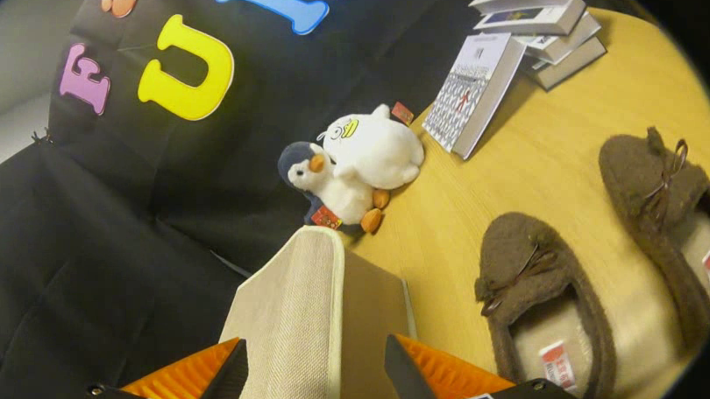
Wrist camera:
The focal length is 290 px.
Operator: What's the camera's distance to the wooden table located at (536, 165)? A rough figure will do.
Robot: Maybe 0.31 meters.
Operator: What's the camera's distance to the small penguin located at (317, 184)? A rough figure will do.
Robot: Maybe 0.52 meters.
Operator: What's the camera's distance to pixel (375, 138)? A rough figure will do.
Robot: Maybe 0.51 meters.
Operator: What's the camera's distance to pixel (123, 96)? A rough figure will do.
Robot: Maybe 0.63 meters.
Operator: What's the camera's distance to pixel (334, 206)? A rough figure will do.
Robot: Maybe 0.53 meters.
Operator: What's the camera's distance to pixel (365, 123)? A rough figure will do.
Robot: Maybe 0.53 meters.
